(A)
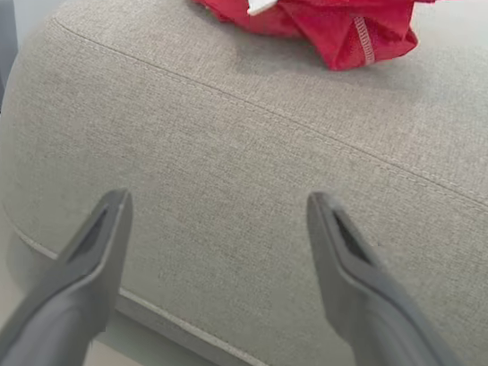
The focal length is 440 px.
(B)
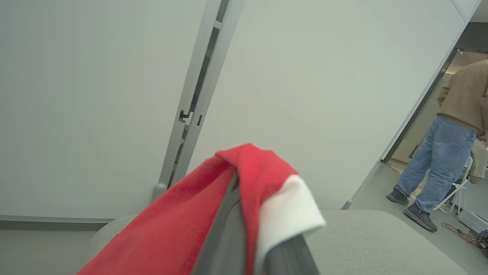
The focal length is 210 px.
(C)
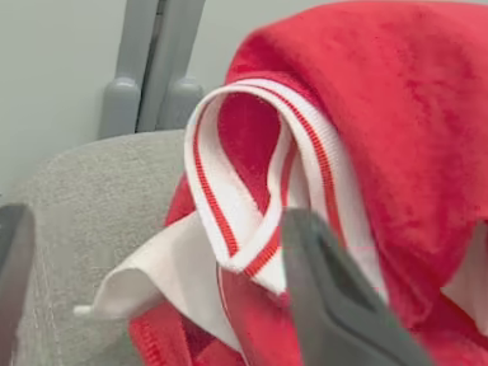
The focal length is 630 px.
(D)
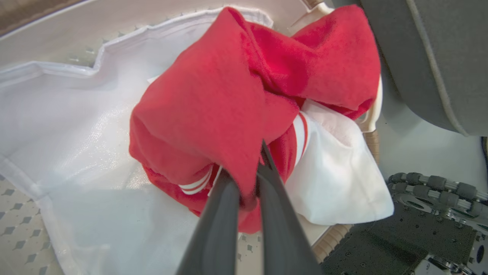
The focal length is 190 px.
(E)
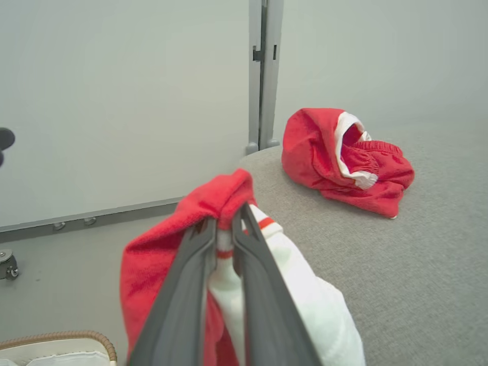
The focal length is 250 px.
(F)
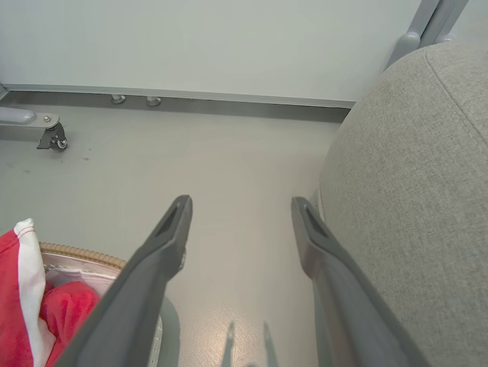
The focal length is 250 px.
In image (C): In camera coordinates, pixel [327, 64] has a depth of 0.188 m.
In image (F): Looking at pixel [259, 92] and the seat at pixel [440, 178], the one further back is pixel [259, 92].
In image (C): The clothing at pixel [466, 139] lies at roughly 0.174 m from the camera.
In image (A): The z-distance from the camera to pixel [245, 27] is 0.339 m.
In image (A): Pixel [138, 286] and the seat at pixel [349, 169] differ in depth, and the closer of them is the seat at pixel [349, 169].
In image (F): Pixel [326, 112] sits 0.679 m from the camera.
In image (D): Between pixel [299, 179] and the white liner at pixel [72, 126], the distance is 0.202 m.
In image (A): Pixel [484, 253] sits 0.292 m from the camera.
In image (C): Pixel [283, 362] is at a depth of 0.174 m.
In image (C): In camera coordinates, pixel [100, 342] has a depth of 0.256 m.
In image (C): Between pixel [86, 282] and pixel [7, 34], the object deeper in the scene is pixel [7, 34].
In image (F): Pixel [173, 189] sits 0.521 m from the camera.
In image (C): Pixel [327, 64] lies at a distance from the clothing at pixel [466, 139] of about 0.042 m.
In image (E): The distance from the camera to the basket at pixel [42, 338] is 0.358 m.
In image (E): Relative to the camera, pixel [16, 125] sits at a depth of 0.543 m.
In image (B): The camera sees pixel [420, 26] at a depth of 0.795 m.
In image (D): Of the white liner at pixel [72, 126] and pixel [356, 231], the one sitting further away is pixel [356, 231].
